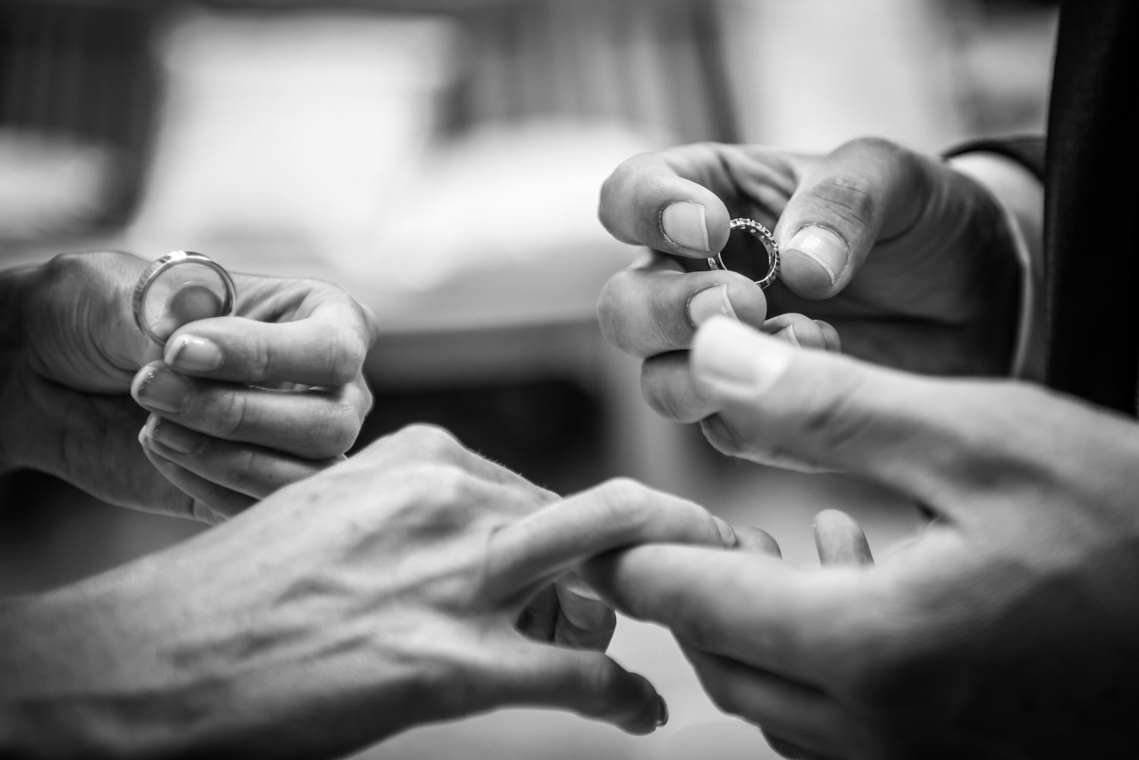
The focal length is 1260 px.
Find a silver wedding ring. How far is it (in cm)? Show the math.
Location: (180, 293)
Opposite edges: (134, 312), (228, 273)
Size in the image = √((228 - 134)² + (312 - 273)²) = 102 px
Actual size ≈ 2.2 cm
Depth = focal length × actual size / size in the image = 1260 × 2.2 / 102 = 27.2 cm
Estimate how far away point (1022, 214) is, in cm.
35.0
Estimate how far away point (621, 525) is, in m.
0.236
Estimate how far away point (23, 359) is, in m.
0.316
